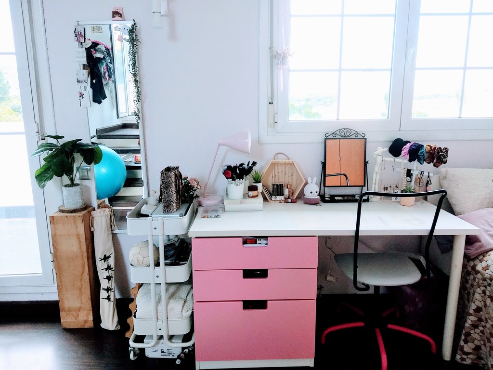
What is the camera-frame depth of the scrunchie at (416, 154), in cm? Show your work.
Edge pixels: (420, 144), (420, 164)
Real size across the line of sight ≈ 12.4 cm
Size in pixels = 164 − 144 = 20 px
Focal length ≈ 370 px
Depth = focal length × real size ÷ size in pixels = 370 × 12.4 ÷ 20 = 229.4 cm
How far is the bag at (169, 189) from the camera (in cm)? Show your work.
Edge pixels: (171, 166), (169, 213)
Real size across the line of sight ≈ 26.0 cm
Size in pixels = √((171 − 169)² + (213 − 166)²) = 47 px
Depth = focal length × real size ÷ size in pixels = 370 × 26.0 ÷ 47 = 204.7 cm
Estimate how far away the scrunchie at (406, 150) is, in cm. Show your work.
Edge pixels: (409, 142), (406, 159)
Real size across the line of sight ≈ 10.6 cm
Size in pixels = √((409 − 406)² + (159 − 142)²) = 17 px
Depth = focal length × real size ÷ size in pixels = 370 × 10.6 ÷ 17 = 230.7 cm
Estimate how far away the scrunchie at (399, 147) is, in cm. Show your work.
Edge pixels: (407, 140), (395, 157)
Real size across the line of sight ≈ 13.0 cm
Size in pixels = √((407 − 395)² + (157 − 140)²) = 21 px
Depth = focal length × real size ÷ size in pixels = 370 × 13.0 ÷ 21 = 229.0 cm
